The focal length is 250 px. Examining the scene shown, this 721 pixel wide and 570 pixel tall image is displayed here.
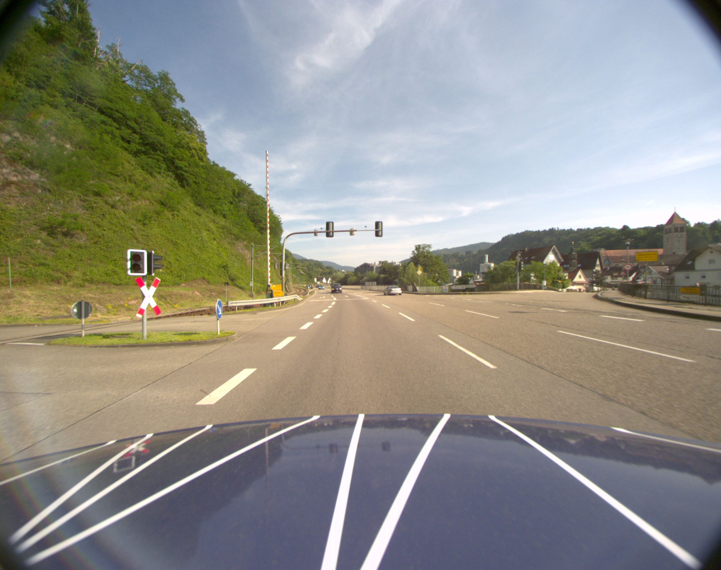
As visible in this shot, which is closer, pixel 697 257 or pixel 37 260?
pixel 37 260

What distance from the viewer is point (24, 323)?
12066 mm

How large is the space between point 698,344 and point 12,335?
22.8 meters

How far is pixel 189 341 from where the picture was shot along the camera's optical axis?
303 inches

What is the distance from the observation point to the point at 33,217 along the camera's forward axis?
19.6m

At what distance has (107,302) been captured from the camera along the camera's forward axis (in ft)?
56.7

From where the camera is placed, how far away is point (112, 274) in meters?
20.7

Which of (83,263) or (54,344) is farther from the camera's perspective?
(83,263)

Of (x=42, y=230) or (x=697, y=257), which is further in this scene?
(x=697, y=257)

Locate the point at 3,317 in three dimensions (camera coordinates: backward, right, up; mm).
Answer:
(-12332, -17471, -1426)

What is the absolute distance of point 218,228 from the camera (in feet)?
144

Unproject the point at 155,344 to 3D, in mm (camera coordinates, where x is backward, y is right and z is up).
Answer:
(-7612, -6196, -1687)

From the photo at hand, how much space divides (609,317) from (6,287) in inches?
1249

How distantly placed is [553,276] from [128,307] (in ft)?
281

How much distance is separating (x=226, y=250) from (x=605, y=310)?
150ft

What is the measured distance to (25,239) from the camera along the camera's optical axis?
1830 cm

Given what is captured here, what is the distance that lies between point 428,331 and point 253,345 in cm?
564

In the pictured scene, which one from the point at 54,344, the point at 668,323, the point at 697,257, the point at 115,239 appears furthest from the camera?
the point at 697,257

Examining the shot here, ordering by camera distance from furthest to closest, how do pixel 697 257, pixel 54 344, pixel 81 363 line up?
1. pixel 697 257
2. pixel 54 344
3. pixel 81 363

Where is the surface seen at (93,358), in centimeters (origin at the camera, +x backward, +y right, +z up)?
(-656, -696, -183)

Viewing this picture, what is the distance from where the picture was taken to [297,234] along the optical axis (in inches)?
822

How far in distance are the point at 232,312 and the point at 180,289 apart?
12.0m

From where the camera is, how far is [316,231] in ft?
69.2
